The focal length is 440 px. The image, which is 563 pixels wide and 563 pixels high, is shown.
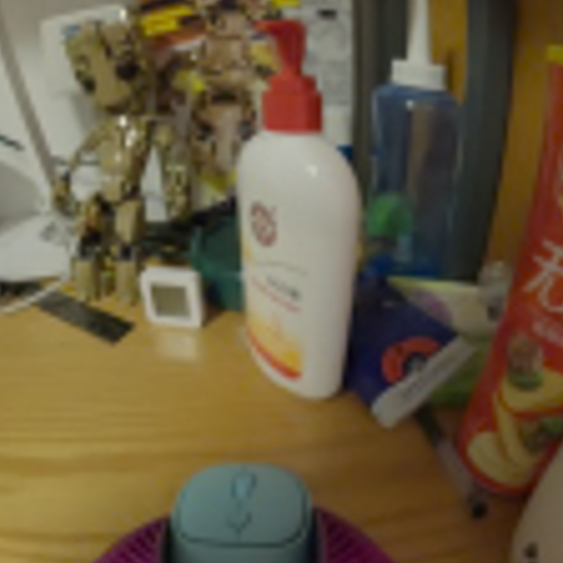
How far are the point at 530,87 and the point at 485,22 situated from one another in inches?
2.07

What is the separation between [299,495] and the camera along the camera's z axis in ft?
0.431

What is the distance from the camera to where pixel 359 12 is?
36.0 centimetres

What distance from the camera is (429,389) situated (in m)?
0.236

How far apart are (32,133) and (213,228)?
0.667 feet

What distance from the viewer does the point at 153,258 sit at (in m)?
0.351

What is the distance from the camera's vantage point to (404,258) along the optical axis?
1.143ft

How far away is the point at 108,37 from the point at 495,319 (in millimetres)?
362

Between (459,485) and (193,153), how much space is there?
0.345 m

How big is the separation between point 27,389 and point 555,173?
323 mm

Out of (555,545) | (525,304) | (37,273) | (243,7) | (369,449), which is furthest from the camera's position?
(37,273)

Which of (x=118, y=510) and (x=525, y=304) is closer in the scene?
(x=525, y=304)

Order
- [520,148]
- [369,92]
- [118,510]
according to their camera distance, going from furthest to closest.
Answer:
[369,92] > [520,148] > [118,510]

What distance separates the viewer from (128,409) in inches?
9.81

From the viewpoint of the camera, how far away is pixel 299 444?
0.230m

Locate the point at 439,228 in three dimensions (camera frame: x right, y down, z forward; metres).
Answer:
(0.124, -0.044, 0.329)

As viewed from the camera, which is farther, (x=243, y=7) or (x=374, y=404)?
(x=243, y=7)

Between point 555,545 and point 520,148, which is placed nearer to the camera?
point 555,545

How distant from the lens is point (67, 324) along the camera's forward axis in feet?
1.059

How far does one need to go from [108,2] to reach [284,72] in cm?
32.8

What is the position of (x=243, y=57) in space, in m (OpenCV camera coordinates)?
(-0.028, -0.206, 0.364)

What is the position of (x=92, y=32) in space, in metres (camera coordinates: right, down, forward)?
(-0.139, -0.205, 0.284)

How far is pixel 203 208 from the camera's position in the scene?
40.6 centimetres
